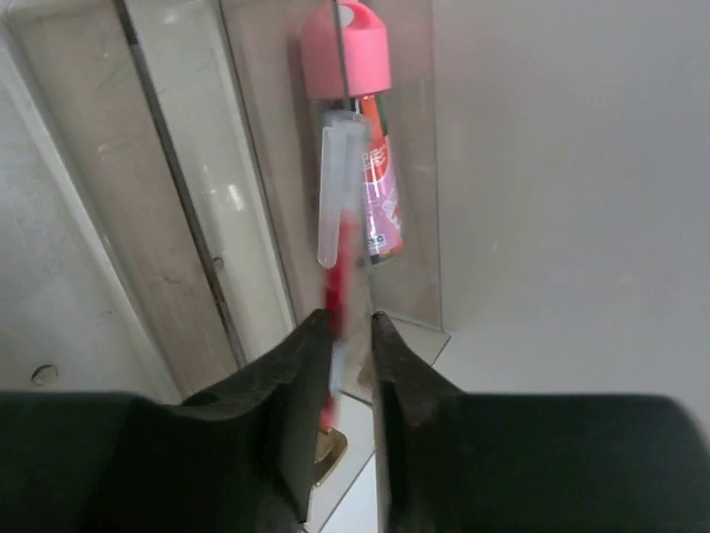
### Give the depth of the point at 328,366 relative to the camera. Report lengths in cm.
13.4 centimeters.

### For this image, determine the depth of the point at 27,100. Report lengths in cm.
13.2 centimeters.

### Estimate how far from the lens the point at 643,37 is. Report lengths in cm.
19.0 centimeters.

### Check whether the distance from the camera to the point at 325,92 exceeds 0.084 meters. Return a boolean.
True

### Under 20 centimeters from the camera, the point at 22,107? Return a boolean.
True

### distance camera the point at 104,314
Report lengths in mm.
166 millimeters.

